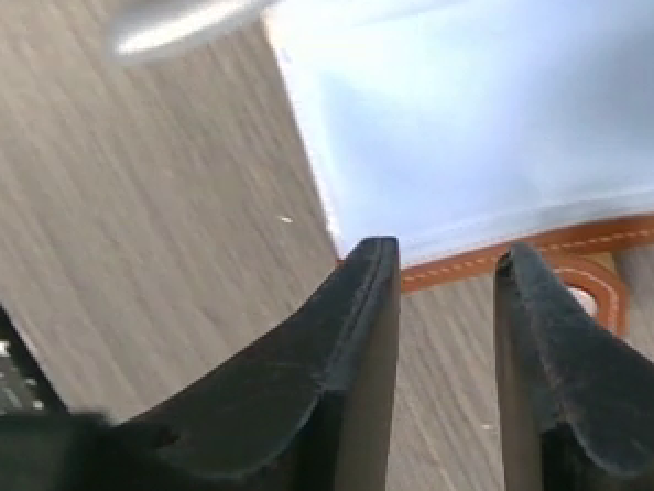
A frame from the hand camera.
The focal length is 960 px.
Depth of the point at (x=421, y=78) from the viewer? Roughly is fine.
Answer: 20 cm
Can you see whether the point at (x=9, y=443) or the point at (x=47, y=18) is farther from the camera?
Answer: the point at (x=47, y=18)
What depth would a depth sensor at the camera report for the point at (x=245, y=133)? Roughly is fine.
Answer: 24 cm
